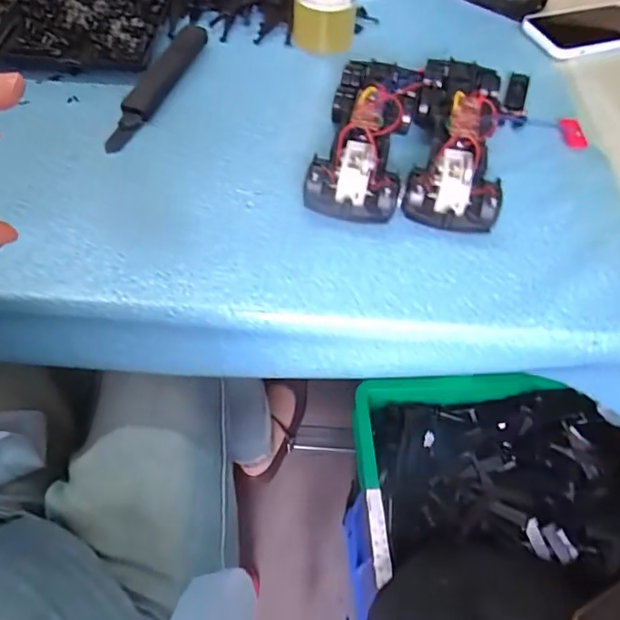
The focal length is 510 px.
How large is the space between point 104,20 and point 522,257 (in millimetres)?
479

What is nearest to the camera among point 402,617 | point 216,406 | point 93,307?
point 93,307

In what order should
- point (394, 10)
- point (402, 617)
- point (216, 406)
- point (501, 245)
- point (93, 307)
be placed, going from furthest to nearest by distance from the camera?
point (394, 10) → point (402, 617) → point (216, 406) → point (501, 245) → point (93, 307)

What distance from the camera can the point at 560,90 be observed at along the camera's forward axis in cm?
52.8

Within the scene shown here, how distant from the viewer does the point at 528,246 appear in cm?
40.4

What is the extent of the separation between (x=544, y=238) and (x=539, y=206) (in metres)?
0.037

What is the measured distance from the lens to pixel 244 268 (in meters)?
0.378

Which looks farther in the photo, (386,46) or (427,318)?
(386,46)

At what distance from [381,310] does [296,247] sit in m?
0.082

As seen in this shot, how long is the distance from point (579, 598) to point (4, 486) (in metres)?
0.556

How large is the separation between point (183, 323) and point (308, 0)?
13.77 inches

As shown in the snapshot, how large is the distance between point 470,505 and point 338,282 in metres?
0.356

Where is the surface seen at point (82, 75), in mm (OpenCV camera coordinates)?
(-226, -233, 492)

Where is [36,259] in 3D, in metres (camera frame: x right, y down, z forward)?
(-0.200, -0.037, 0.370)

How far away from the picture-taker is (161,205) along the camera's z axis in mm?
414

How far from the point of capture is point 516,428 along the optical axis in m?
0.644

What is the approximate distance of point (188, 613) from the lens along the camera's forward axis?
34.8cm

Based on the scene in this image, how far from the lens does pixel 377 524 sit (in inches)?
21.93

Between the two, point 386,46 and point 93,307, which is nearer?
point 93,307

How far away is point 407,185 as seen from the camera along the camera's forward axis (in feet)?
1.297

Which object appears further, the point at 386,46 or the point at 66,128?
the point at 386,46

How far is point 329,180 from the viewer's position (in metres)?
0.397

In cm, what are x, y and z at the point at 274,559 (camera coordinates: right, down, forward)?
(-6.3, 44.4, 93.6)
